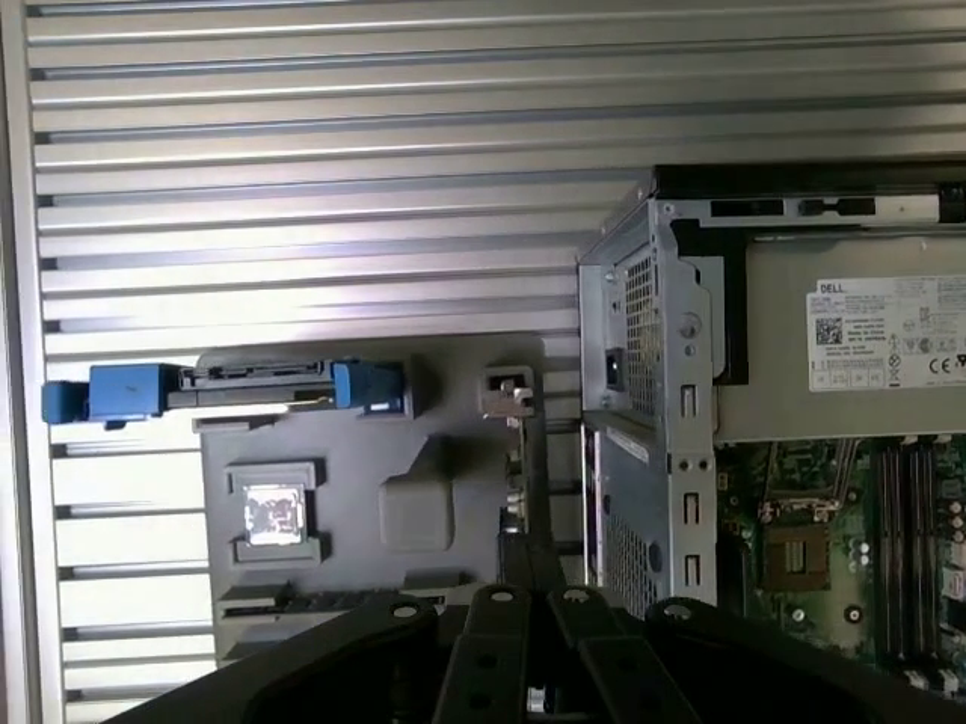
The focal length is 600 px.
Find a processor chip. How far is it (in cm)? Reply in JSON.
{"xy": [273, 506], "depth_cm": 36.1}
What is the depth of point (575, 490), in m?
0.380
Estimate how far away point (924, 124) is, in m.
0.378
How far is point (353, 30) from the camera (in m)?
0.377
